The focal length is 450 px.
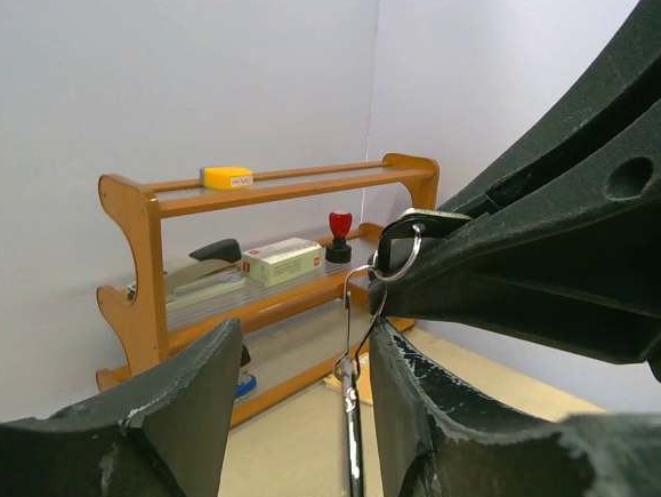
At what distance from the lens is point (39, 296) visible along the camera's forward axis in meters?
0.520

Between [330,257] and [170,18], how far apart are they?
386 mm

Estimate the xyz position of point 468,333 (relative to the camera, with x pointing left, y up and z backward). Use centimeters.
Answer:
(-24.5, -15.0, -78.5)

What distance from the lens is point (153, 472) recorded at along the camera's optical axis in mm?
68

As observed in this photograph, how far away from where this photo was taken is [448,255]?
0.390 feet

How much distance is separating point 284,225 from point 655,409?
2.024 ft

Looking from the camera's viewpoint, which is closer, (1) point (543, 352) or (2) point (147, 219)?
(2) point (147, 219)

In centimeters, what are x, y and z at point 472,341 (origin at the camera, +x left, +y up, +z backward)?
(-25.0, -16.3, -78.3)

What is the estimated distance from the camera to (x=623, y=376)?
630 millimetres

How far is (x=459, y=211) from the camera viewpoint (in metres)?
0.124

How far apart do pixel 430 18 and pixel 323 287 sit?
19.43 inches

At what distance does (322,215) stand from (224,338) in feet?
2.385

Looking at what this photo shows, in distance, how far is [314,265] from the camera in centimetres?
64.8

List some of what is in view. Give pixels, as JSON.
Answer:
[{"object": "single keyring", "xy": [397, 253]}]

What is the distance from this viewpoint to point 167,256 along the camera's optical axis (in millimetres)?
624

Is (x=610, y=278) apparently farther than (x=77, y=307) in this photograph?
No

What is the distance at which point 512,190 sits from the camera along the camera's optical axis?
0.115 m

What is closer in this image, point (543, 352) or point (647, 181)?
point (647, 181)
